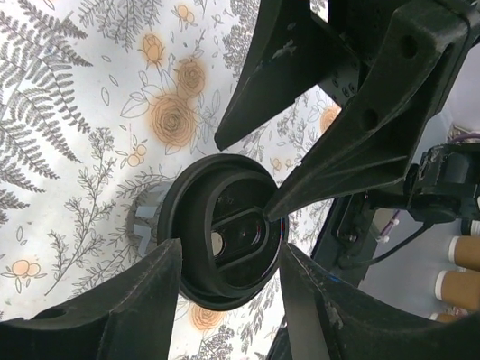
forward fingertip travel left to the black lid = 0.031m
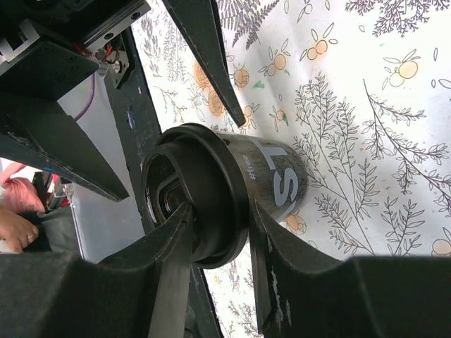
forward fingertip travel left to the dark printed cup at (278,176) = 0.031m
